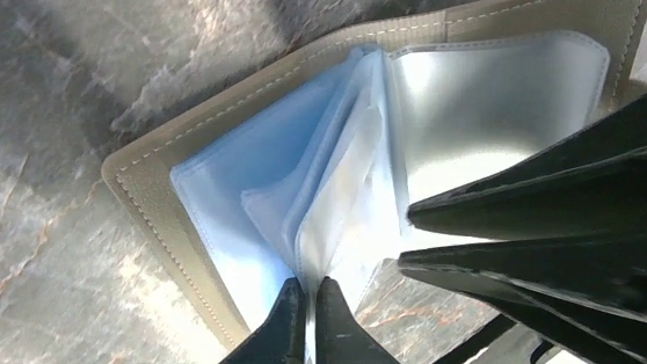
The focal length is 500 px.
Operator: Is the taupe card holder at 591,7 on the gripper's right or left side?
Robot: right
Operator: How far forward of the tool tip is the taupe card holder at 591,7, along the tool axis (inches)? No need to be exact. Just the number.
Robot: 3
